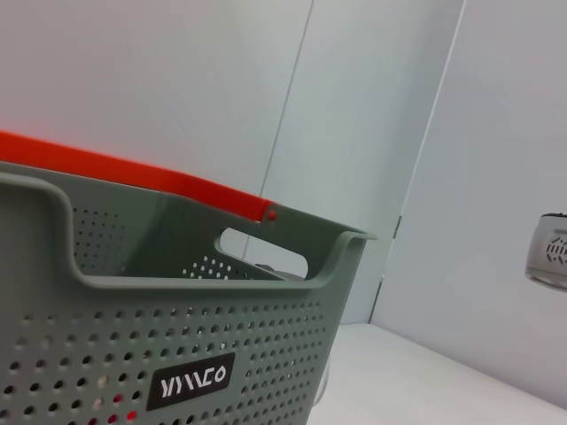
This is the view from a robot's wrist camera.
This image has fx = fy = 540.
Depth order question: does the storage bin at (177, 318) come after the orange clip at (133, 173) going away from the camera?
no
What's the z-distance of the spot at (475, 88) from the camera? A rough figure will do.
93 centimetres
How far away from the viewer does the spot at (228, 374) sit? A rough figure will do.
31 centimetres
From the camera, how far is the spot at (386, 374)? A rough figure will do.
73 centimetres
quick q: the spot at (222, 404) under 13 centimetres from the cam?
no
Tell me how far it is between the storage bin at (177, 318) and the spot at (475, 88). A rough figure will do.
81 centimetres
